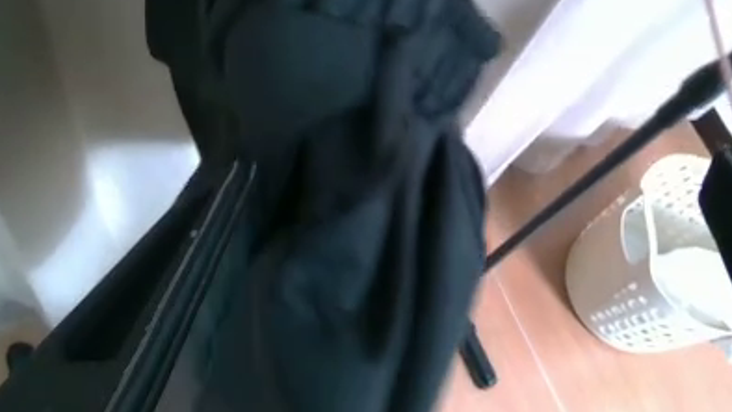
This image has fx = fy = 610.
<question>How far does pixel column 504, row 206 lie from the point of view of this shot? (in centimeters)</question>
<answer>Looks like 145.2 centimeters.</answer>
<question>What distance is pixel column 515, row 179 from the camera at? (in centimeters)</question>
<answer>Estimated at 149.4 centimeters.</answer>
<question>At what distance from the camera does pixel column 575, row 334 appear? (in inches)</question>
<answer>About 52.9 inches from the camera.</answer>
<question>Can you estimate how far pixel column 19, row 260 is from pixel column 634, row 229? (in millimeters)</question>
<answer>Just about 978 millimeters.</answer>
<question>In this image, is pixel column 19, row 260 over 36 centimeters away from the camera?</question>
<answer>yes</answer>
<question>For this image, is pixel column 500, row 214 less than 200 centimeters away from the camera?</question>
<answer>yes</answer>
